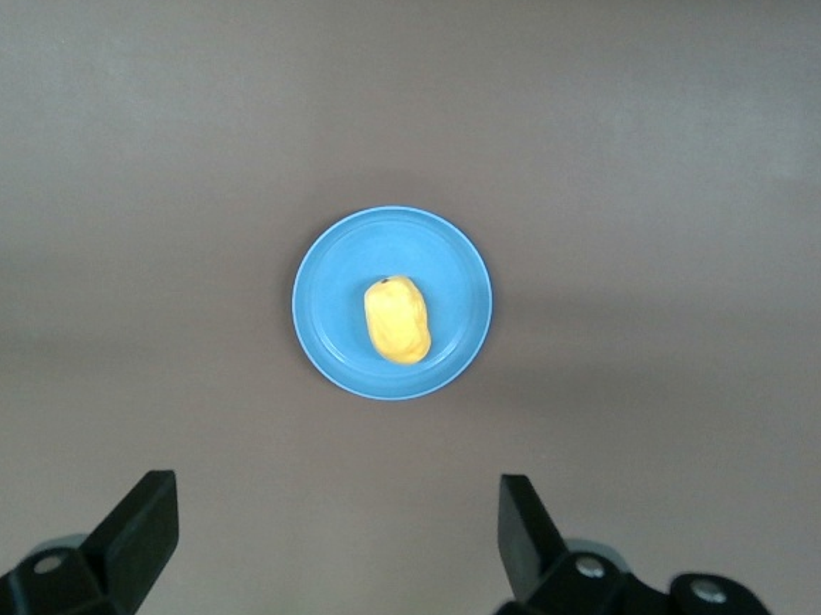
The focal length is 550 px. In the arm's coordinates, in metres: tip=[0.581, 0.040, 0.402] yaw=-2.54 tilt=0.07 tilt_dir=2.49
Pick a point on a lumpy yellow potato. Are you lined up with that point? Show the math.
Lumpy yellow potato: at (393, 302)
Where the gripper would land: (356, 276)
Offset right in the picture ≈ 0.034 m
Offset up in the picture ≈ -0.019 m
Picture right, in the arm's axes = (cos(yaw), sin(yaw)) = (cos(-2.54), sin(-2.54)) = (-0.824, -0.566)
Picture up, in the arm's axes = (-sin(yaw), cos(yaw)) = (0.566, -0.824)
Move = offset right × picture right + offset up × picture up = 0.034 × (-0.824, -0.566) + (-0.019) × (0.566, -0.824) = (-0.039, -0.004) m
New position = tip + move = (0.581, 0.040) + (-0.039, -0.004) = (0.542, 0.036) m
Distance to move = √((-0.039)² + (-0.004)²) = 0.039 m
Lined up (within 0.02 m)? 0.039 ≥ 0.02, so no
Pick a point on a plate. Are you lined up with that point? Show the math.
Plate: at (377, 243)
Where the gripper would land: (356, 276)
Offset right in the picture ≈ 0.022 m
Offset up in the picture ≈ 0.034 m
Picture right, in the arm's axes = (cos(yaw), sin(yaw)) = (cos(-2.54), sin(-2.54)) = (-0.824, -0.566)
Picture up, in the arm's axes = (-sin(yaw), cos(yaw)) = (0.566, -0.824)
Move = offset right × picture right + offset up × picture up = 0.022 × (-0.824, -0.566) + 0.034 × (0.566, -0.824) = (0.001, -0.040) m
New position = tip + move = (0.581, 0.040) + (0.001, -0.040) = (0.582, 0.000) m
Distance to move = √(0.001² + (-0.040)²) = 0.040 m
Lined up (within 0.02 m)? 0.040 ≥ 0.02, so no
